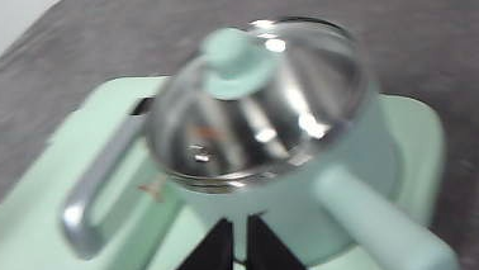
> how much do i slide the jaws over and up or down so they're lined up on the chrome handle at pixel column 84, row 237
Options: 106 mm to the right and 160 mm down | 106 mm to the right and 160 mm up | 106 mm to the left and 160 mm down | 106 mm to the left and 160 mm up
106 mm to the left and 160 mm down
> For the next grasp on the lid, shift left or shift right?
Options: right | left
right
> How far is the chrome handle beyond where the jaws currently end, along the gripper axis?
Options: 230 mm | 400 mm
230 mm
